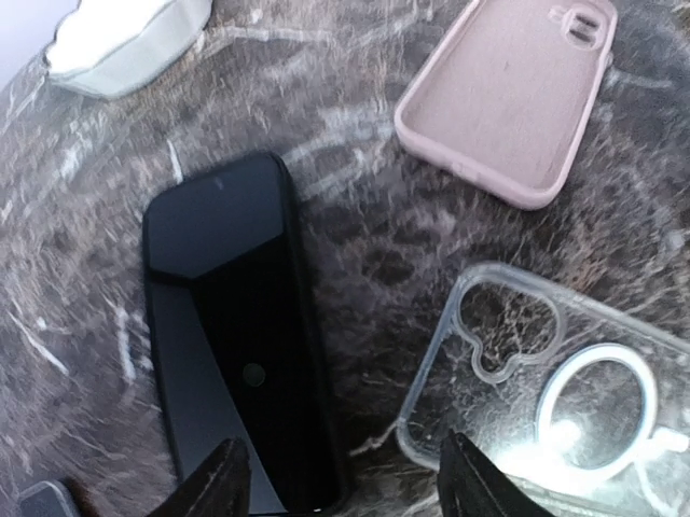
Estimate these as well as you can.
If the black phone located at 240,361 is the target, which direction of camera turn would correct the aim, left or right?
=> left
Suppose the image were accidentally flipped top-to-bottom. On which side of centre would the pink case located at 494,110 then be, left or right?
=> right
